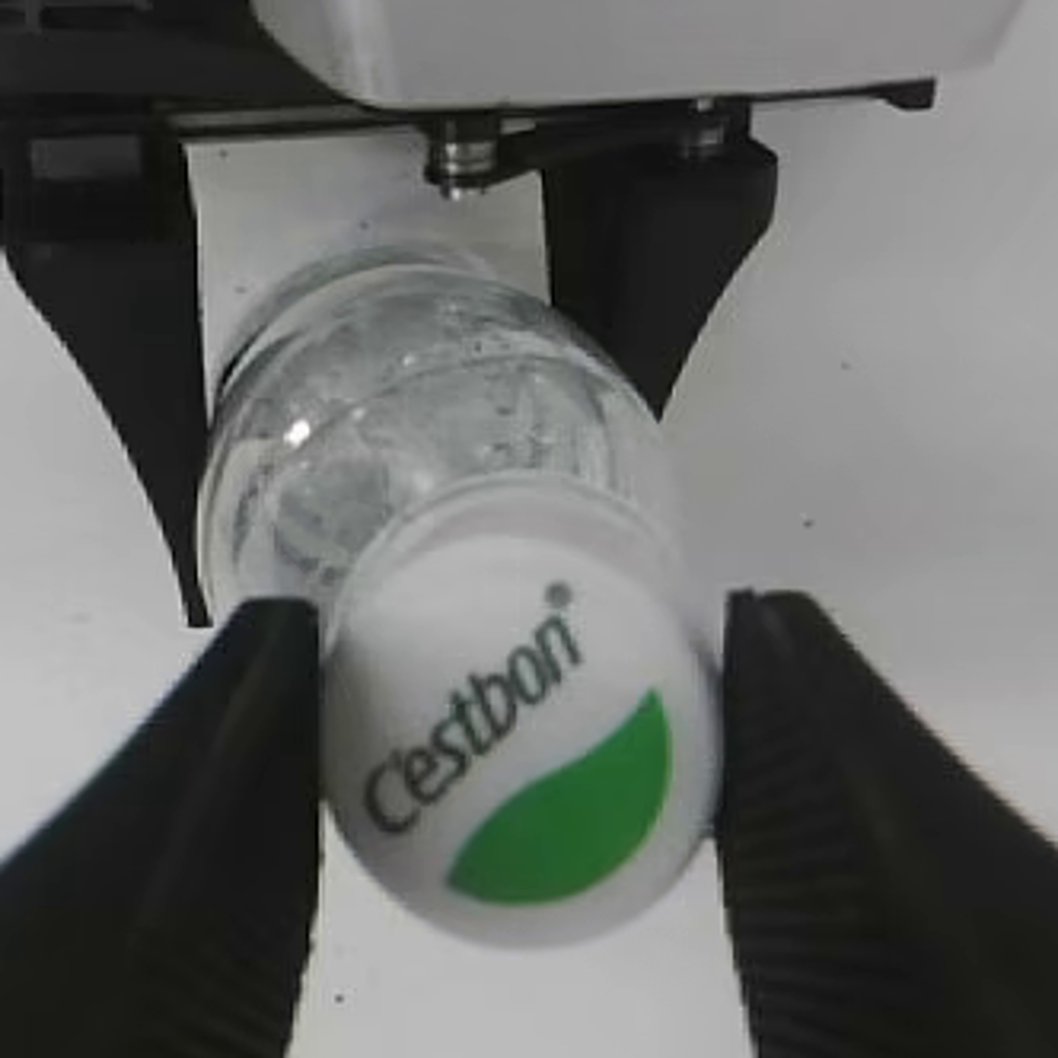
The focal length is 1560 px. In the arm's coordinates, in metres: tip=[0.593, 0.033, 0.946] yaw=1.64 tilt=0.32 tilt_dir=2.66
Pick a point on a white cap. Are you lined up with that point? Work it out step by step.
White cap: at (527, 779)
Where the gripper would land: (528, 718)
Gap right in the image: about -0.001 m
Gap up in the image: about -0.002 m
Image right, in the arm's axes = (cos(yaw), sin(yaw)) = (cos(1.64), sin(1.64)) = (-0.069, 0.998)
Image up, in the arm's axes = (-sin(yaw), cos(yaw)) = (-0.998, -0.069)
Move = gap right * image right + gap up * image up = -0.001 * (-0.069, 0.998) + (-0.002) * (-0.998, -0.069) = (0.002, -0.001) m
New position = tip + move = (0.593, 0.033) + (0.002, -0.001) = (0.595, 0.032) m
Distance to move = sqrt(0.002^2 + (-0.001)^2) = 0.002 m
Lined up (within 0.02 m)? 0.002 < 0.02, so yes
